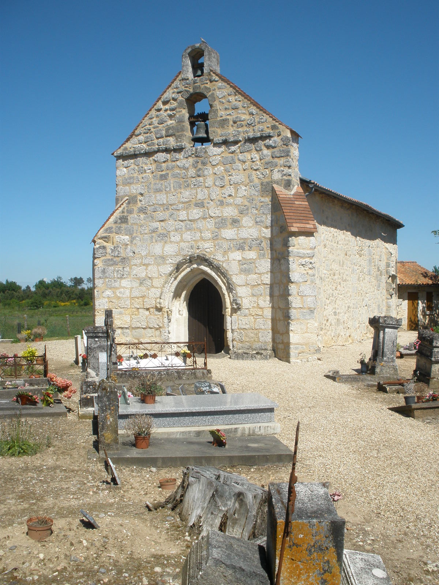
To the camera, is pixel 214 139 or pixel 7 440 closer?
pixel 7 440

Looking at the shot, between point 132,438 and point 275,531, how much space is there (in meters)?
3.60

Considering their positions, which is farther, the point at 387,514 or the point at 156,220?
the point at 156,220

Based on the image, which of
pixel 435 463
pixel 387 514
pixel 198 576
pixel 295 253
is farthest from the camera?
pixel 295 253

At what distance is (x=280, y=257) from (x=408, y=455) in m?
6.53

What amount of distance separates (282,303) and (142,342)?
12.1ft

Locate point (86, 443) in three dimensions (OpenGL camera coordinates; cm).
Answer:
(-162, -185, -601)

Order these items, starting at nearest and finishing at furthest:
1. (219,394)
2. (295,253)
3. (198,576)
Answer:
1. (198,576)
2. (219,394)
3. (295,253)

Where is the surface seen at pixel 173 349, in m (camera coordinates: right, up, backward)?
(-1.17, -1.46, -12.53)

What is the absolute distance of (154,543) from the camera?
11.9 feet

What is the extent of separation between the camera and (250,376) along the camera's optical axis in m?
10.1

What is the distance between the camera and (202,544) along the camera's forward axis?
113 inches

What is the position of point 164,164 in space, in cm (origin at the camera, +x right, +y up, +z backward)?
(-143, 334, -1280)

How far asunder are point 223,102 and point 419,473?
32.8ft

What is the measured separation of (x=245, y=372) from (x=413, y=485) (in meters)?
5.87

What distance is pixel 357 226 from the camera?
1694cm

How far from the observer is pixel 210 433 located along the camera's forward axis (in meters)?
5.68

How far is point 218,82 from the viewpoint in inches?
484

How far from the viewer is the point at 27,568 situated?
3230 millimetres

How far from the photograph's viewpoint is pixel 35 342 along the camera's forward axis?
18812 mm

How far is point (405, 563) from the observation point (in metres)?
3.45

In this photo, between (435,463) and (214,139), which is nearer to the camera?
(435,463)

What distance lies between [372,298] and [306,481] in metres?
14.0
